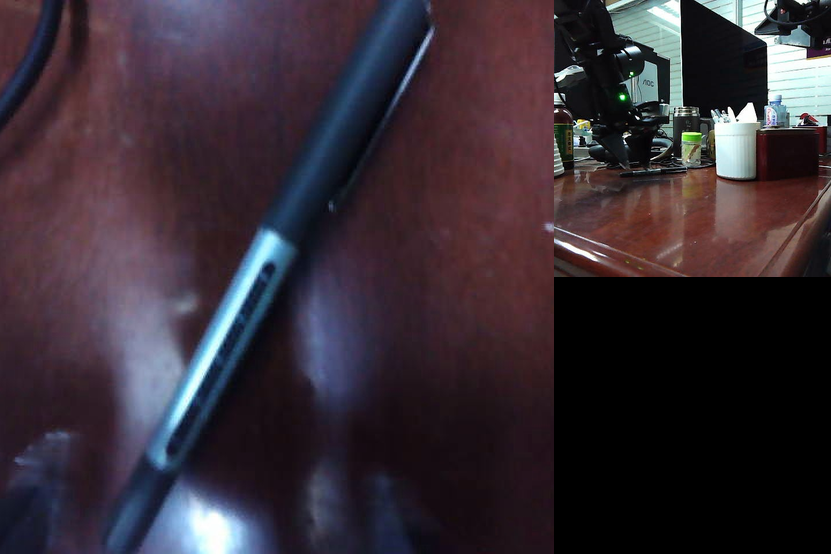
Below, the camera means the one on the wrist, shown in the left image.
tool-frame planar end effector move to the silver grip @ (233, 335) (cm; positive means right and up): 0.3, 1.7
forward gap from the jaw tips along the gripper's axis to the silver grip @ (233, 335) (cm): 2.4
